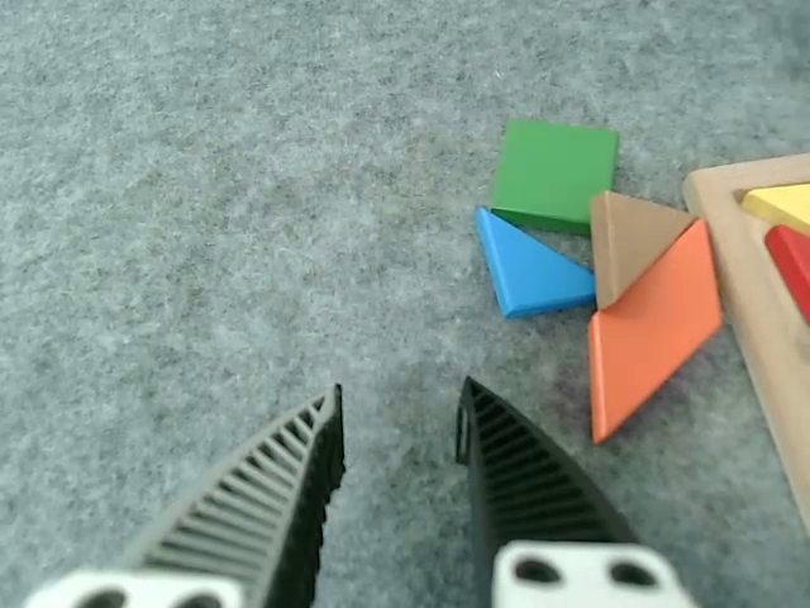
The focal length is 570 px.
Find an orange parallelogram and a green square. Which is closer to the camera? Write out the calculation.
Orange parallelogram: pixel (646, 335), depth ≈ 14.4 cm
Green square: pixel (554, 167), depth ≈ 16.9 cm
Comparison: 14.4 < 16.9
Closer to the camera: orange parallelogram
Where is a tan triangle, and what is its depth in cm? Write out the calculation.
Pixel: (634, 231)
Endpoints: (592, 208), (650, 265)
Span in pixels = √((650 - 592)² + (265 - 208)²) = 81 px
Actual span ≈ 2.1 cm
Distance from the camera = focal length × actual span / span in pixels = 570 × 2.1 / 81 = 14.8 cm
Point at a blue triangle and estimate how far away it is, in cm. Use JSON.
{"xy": [535, 279], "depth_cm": 15.3}
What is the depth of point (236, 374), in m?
0.154
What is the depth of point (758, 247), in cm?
16.1
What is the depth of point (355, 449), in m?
0.148
